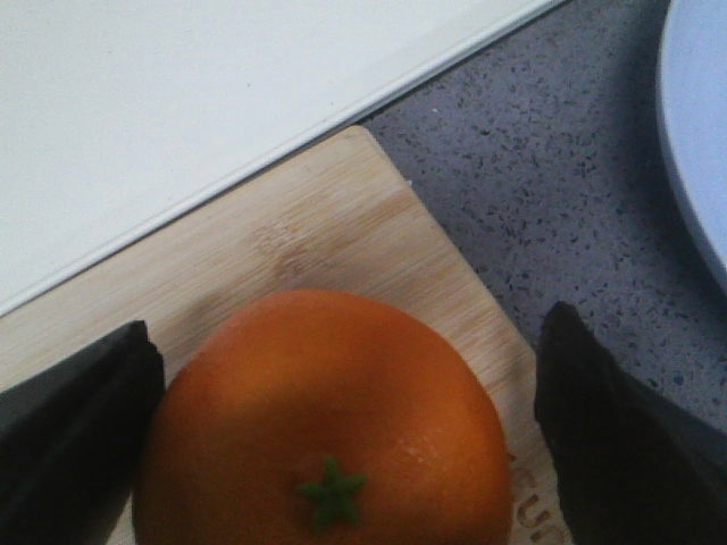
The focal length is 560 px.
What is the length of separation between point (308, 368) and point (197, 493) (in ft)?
0.083

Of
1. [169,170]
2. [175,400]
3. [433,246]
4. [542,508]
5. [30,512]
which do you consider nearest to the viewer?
[30,512]

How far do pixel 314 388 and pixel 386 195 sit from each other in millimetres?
87

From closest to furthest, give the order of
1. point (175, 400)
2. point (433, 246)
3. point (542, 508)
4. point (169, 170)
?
point (175, 400) < point (542, 508) < point (433, 246) < point (169, 170)

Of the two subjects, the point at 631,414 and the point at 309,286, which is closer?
the point at 631,414

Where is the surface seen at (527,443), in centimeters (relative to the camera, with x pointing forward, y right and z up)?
(14.5, 4.2, -5.1)

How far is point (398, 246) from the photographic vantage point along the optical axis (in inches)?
6.42

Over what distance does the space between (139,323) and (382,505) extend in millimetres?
51

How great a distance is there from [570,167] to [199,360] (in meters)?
0.139

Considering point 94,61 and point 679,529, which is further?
point 94,61

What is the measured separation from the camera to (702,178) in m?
0.163

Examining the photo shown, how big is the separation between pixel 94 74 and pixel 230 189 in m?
0.073

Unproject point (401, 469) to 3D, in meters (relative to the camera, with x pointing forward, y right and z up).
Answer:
(0.088, 0.006, -0.035)

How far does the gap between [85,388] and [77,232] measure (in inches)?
4.38

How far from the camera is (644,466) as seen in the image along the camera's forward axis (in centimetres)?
7.4

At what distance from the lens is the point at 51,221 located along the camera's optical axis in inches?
7.00

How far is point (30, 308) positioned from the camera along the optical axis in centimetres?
15.6

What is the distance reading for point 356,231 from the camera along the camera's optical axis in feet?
0.540

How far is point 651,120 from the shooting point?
19.3cm

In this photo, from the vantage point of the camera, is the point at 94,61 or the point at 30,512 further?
the point at 94,61

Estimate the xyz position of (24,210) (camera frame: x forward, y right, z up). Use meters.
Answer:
(0.179, -0.108, 0.012)

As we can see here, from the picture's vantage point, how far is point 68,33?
20.3 cm

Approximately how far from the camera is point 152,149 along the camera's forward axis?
187mm
